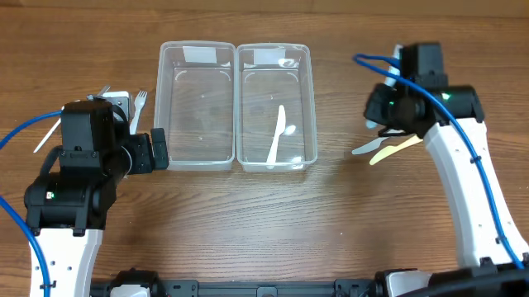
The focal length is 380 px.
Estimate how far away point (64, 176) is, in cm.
43.1
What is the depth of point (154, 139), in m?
0.613
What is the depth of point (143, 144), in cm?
58.7
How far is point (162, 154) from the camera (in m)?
0.614
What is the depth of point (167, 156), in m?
0.616
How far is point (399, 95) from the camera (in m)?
0.616
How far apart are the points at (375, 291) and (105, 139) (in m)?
0.554
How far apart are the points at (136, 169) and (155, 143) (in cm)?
5.1
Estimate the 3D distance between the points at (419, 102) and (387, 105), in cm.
14.0
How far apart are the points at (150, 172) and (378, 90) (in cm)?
41.2
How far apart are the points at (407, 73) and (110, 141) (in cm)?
43.4
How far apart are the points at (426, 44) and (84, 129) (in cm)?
47.1
